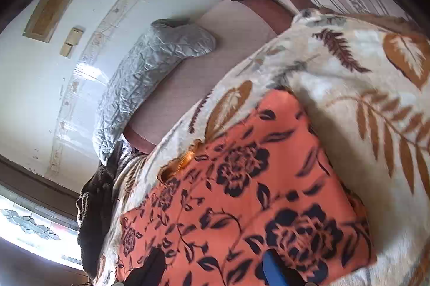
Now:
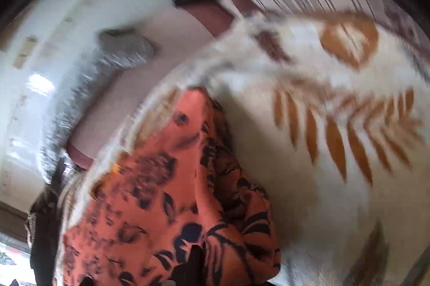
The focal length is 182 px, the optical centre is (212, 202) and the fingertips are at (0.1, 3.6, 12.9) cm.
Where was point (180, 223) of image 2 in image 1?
[274, 209]
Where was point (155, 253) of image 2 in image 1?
[245, 237]
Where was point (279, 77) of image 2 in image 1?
[356, 86]
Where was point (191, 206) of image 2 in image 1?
[286, 194]
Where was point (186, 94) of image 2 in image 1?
[270, 91]
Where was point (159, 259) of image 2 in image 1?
[249, 243]
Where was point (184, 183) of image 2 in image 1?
[280, 174]
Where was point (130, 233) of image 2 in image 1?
[216, 219]
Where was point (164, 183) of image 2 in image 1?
[257, 173]
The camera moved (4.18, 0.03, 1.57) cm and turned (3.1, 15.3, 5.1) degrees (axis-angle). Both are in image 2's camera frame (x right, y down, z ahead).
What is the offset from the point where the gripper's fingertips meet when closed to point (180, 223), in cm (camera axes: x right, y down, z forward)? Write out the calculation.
Match in image 1: (274, 209)
Lens distortion: too large to triangulate
Depth by eye ≈ 13.9 cm
Right of the camera = (x − centre x) × depth ÷ focal length = (180 − 212) × 13.9 ÷ 182 = -2.4 cm
Down from the camera = (y − centre y) × depth ÷ focal length = (223 − 202) × 13.9 ÷ 182 = 1.6 cm
From the fingertips = (right, down, depth) − fingertips = (-2.4, 1.6, 13.9) − (0.1, 3.6, 12.9) = (-2.5, -2.0, 1.0) cm
Would the fingertips close on that exact spot? maybe
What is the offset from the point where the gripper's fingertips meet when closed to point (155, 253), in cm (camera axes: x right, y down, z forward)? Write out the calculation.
Match in image 1: (245, 237)
Lens distortion: too large to triangulate
Depth by eye ≈ 14.4 cm
Right of the camera ≈ -4.8 cm
Down from the camera ≈ 4.3 cm
From the fingertips = (right, down, depth) − fingertips = (-4.8, 4.3, 14.4) − (0.1, 3.6, 12.9) = (-4.9, 0.7, 1.5) cm
Would the fingertips close on that exact spot? maybe
